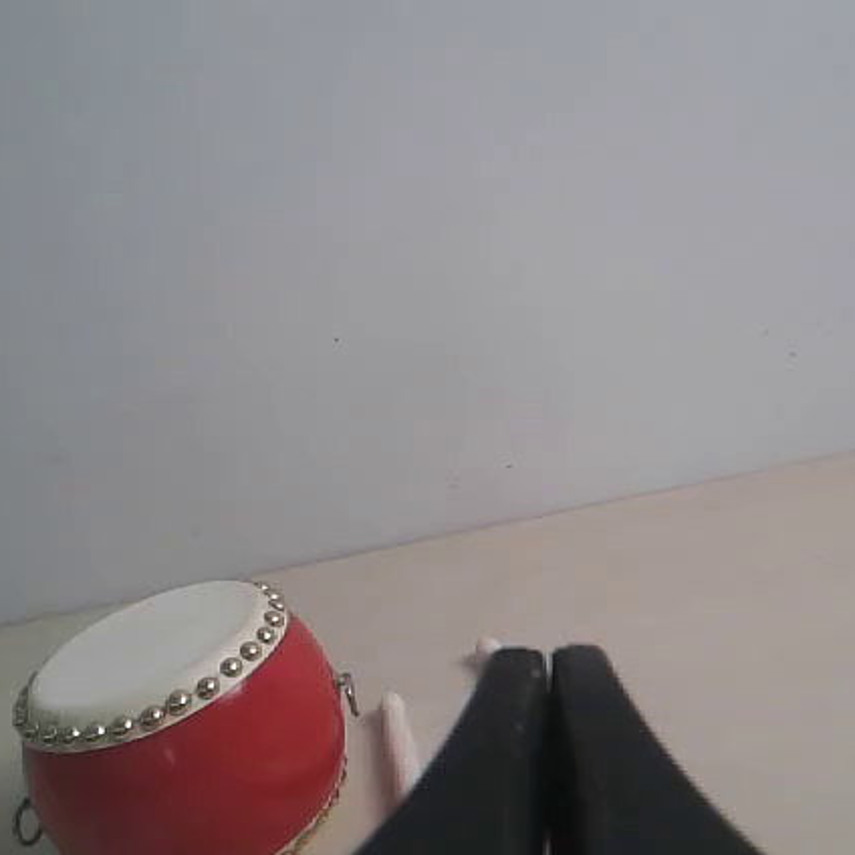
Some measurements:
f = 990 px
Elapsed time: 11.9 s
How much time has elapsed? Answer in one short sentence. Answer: The elapsed time is 11.9 s.
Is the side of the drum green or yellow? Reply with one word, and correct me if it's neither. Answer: Red
the drum at (182, 757) less than 6 inches from the end effector fingertips
Return a boolean. Answer: false
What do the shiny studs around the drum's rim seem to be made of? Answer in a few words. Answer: Shiny metal
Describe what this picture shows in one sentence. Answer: A red drum with a pale top and shiny round studs sits on a light surface beside pale stick-like objects, with dark gripper fingers in front and a plain grey wall behind.
